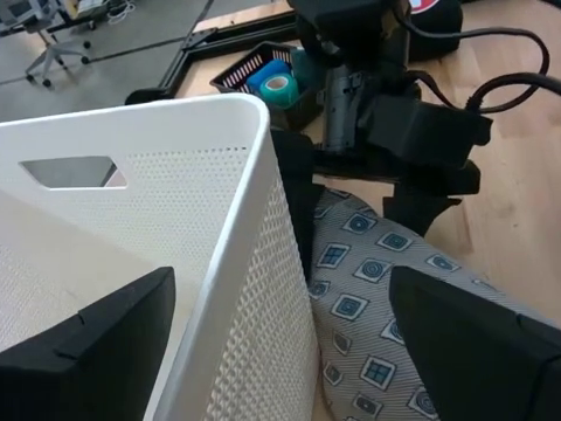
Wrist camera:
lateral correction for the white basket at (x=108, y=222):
Left.
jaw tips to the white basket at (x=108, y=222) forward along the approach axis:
149 mm.
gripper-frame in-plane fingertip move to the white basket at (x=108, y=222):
110 mm left / 41 mm down.
